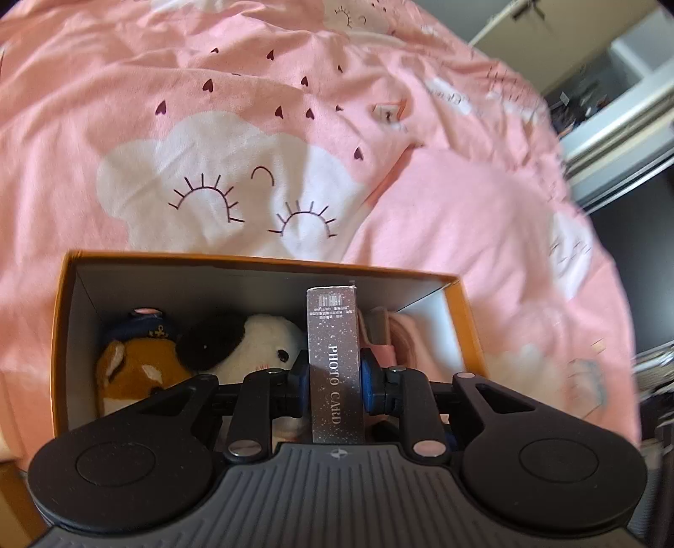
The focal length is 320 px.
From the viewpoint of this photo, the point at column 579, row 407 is 10.0 inches away.
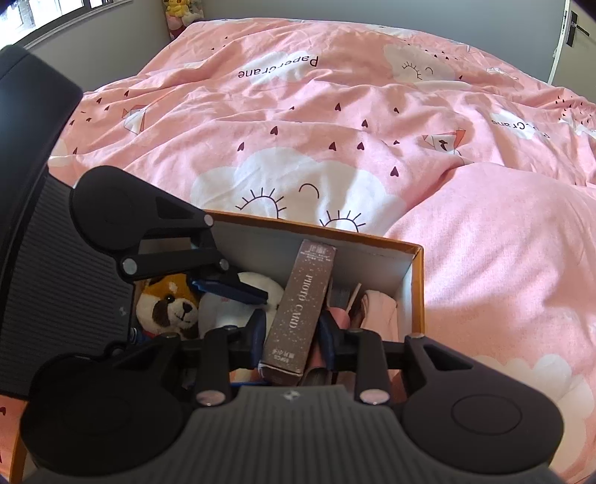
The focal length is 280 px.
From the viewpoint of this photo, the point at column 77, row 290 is 3.2 inches away.
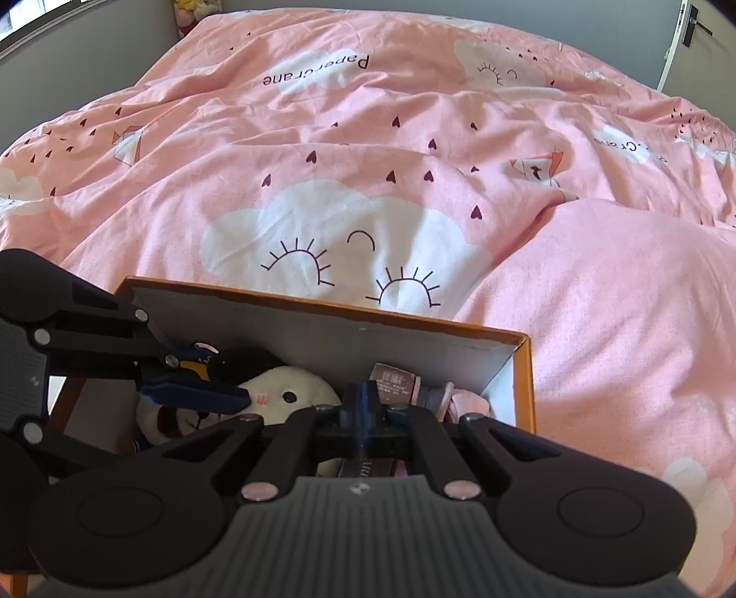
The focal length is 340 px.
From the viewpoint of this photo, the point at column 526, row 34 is 23.8 inches away.
